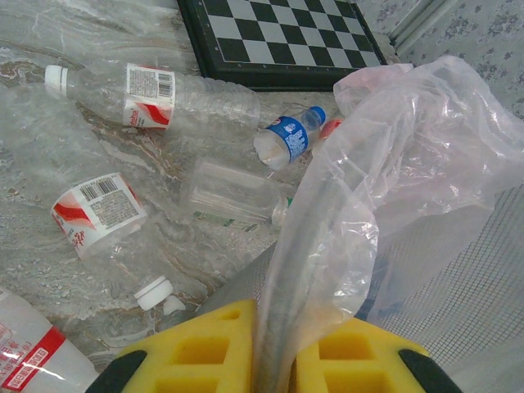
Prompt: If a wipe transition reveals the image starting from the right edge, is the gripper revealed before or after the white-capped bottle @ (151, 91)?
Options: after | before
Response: before

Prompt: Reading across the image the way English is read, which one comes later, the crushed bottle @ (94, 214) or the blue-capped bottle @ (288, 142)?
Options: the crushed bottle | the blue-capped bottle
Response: the blue-capped bottle

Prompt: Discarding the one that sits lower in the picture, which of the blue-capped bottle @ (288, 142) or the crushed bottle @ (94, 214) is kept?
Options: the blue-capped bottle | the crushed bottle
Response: the blue-capped bottle

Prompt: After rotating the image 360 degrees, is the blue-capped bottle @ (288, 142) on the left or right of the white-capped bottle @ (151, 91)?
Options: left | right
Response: right

